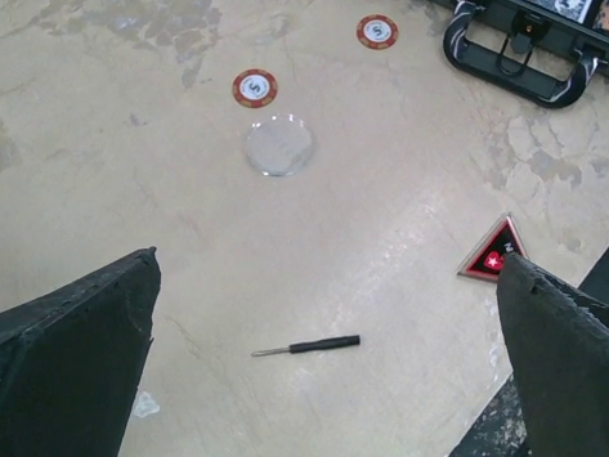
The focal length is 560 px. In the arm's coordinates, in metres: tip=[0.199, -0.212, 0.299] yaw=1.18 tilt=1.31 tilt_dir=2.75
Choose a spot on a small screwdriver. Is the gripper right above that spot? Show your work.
Small screwdriver: at (332, 343)
Where the gripper would land: (330, 381)
Error right in the image ~ 0.001 m
Error up in the image ~ 0.027 m
Image right, in the arm's axes = (cos(yaw), sin(yaw)) = (cos(1.18), sin(1.18)) = (0.381, 0.925)
Image up, in the arm's axes = (-sin(yaw), cos(yaw)) = (-0.925, 0.381)
Move = error right * image right + error up * image up = 0.001 * (0.381, 0.925) + 0.027 * (-0.925, 0.381) = (-0.025, 0.011) m
Target = tip + move = (0.199, -0.212) + (-0.025, 0.011) = (0.174, -0.201) m
Length of the move = sqrt((-0.025)**2 + 0.011**2) = 0.027 m
Lined up (within 0.02 m)? 0.027 >= 0.02, so no
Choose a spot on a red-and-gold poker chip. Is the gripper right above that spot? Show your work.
Red-and-gold poker chip: at (252, 85)
Where the gripper would land: (330, 381)
Error right in the image ~ -0.077 m
Error up in the image ~ 0.250 m
Image right, in the arm's axes = (cos(yaw), sin(yaw)) = (cos(1.18), sin(1.18)) = (0.381, 0.925)
Image up, in the arm's axes = (-sin(yaw), cos(yaw)) = (-0.925, 0.381)
Move = error right * image right + error up * image up = -0.077 * (0.381, 0.925) + 0.250 * (-0.925, 0.381) = (-0.261, 0.024) m
Target = tip + move = (0.199, -0.212) + (-0.261, 0.024) = (-0.062, -0.188) m
Length of the move = sqrt((-0.261)**2 + 0.024**2) = 0.262 m
Lined up (within 0.02 m)? 0.262 >= 0.02, so no
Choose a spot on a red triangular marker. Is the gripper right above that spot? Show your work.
Red triangular marker: at (484, 261)
Where the gripper would land: (330, 381)
Error right in the image ~ 0.122 m
Error up in the image ~ 0.092 m
Image right, in the arm's axes = (cos(yaw), sin(yaw)) = (cos(1.18), sin(1.18)) = (0.381, 0.925)
Image up, in the arm's axes = (-sin(yaw), cos(yaw)) = (-0.925, 0.381)
Move = error right * image right + error up * image up = 0.122 * (0.381, 0.925) + 0.092 * (-0.925, 0.381) = (-0.039, 0.148) m
Target = tip + move = (0.199, -0.212) + (-0.039, 0.148) = (0.160, -0.064) m
Length of the move = sqrt((-0.039)**2 + 0.148**2) = 0.153 m
Lined up (within 0.02 m)? 0.153 >= 0.02, so no
